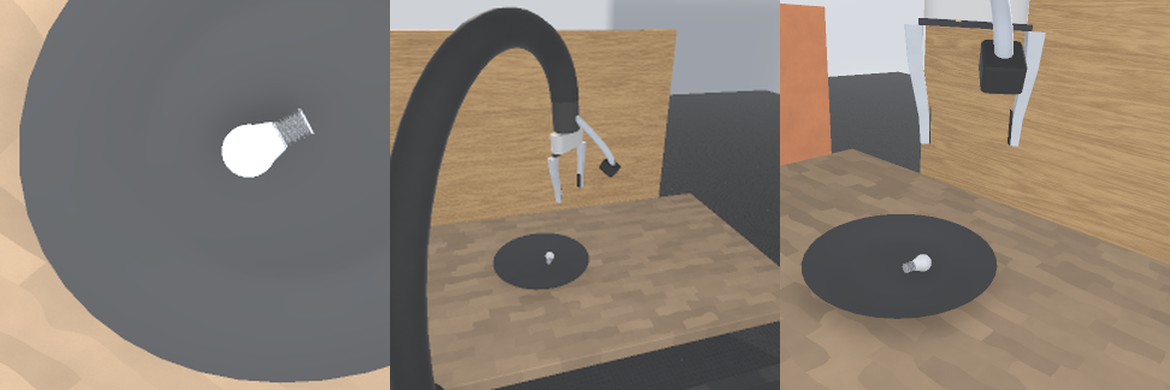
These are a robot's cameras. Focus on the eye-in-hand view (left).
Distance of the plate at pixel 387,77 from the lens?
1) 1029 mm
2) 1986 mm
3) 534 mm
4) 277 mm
4

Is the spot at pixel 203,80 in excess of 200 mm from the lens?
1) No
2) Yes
2

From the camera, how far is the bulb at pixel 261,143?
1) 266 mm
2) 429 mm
1

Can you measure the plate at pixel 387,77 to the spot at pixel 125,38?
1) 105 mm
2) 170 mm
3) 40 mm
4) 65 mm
1

